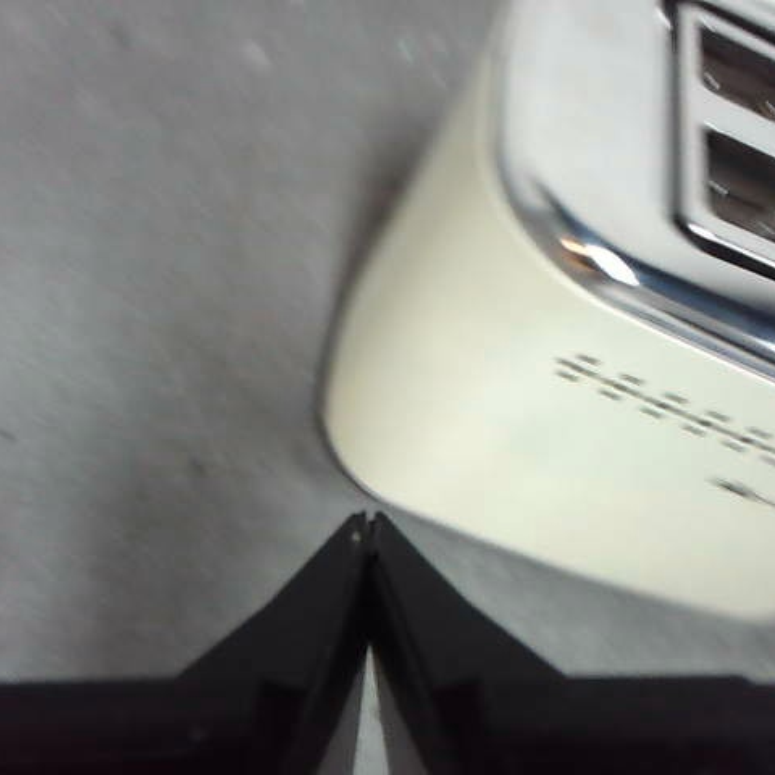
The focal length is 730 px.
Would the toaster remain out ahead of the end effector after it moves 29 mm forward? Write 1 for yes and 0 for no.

1

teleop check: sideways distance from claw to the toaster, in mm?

right: 61 mm

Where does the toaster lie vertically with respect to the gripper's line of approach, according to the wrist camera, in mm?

up: 10 mm

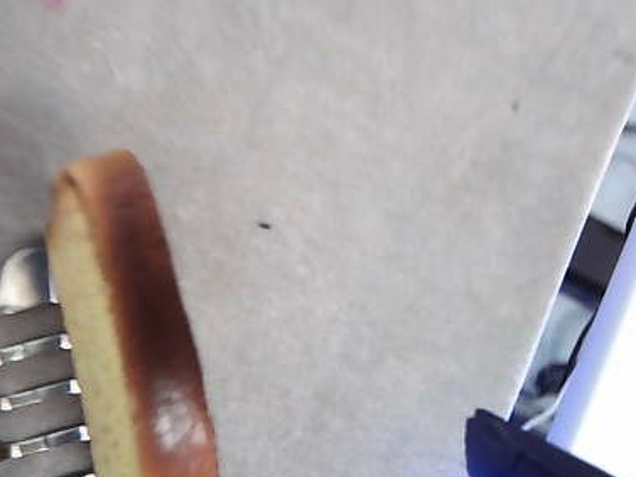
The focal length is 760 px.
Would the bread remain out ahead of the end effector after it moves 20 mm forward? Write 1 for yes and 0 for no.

1

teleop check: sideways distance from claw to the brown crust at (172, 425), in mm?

left: 9 mm

